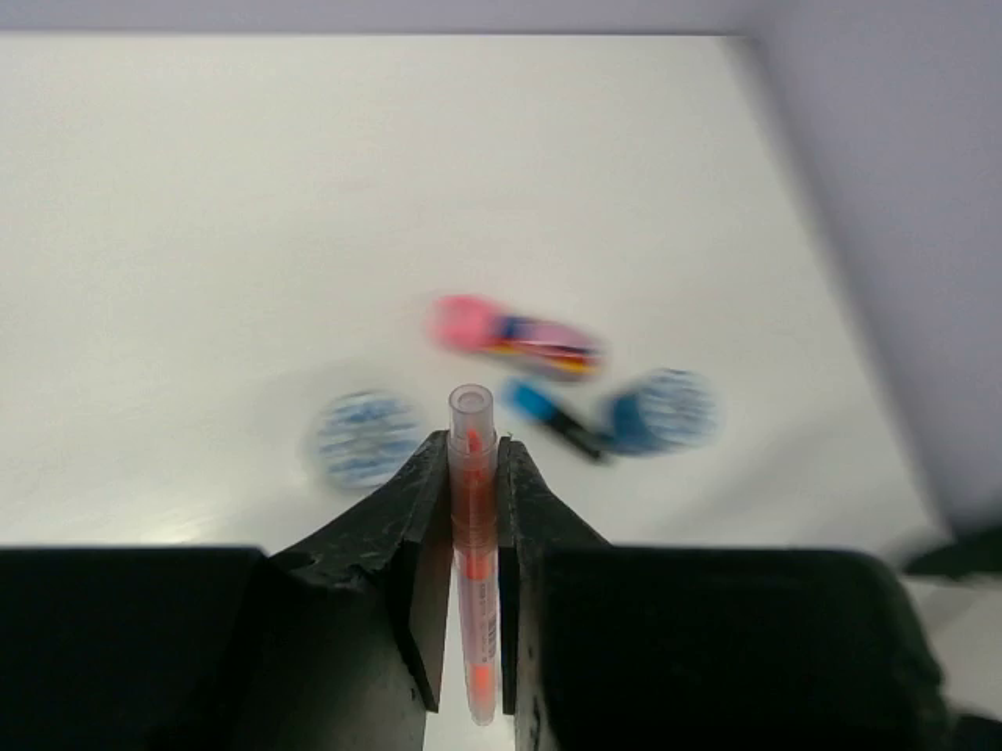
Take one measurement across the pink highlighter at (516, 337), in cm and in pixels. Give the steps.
True size ≈ 13.7 cm
Opposite edges: (434, 313), (598, 361)
Size in the image = √((598 - 434)² + (361 - 313)²) = 171 px
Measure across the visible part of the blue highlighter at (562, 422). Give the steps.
True size ≈ 9.9 cm
Opposite edges: (505, 385), (603, 450)
Size in the image = √((603 - 505)² + (450 - 385)²) = 118 px
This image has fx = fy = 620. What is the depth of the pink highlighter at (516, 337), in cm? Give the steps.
Distance = focal length · true size / size in the image = 620 · 13.7 / 171 = 49.7 cm
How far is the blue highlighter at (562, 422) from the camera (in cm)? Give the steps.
Distance = focal length · true size / size in the image = 620 · 9.9 / 118 = 52.0 cm
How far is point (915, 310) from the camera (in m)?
0.703
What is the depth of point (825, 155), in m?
0.751
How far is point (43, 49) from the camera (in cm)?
43.0
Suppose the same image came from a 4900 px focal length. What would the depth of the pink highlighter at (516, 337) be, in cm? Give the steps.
Distance = focal length · true size / size in the image = 4900 · 13.7 / 171 = 392.6 cm
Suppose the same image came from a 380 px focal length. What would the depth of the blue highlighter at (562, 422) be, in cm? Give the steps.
Distance = focal length · true size / size in the image = 380 · 9.9 / 118 = 31.9 cm
